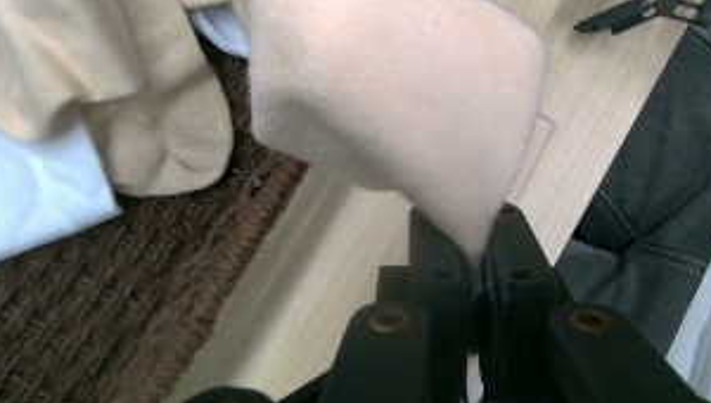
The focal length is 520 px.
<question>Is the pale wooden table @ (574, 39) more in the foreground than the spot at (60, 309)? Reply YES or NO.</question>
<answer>NO</answer>
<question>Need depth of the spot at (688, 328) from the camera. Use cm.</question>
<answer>roughly 37 centimeters</answer>
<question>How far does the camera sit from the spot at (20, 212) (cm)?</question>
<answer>roughly 23 centimeters</answer>
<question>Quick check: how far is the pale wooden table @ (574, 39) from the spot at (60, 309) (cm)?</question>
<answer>roughly 30 centimeters</answer>
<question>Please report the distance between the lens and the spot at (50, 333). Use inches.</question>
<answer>roughly 10 inches</answer>
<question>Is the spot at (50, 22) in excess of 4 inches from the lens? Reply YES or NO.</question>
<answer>YES</answer>
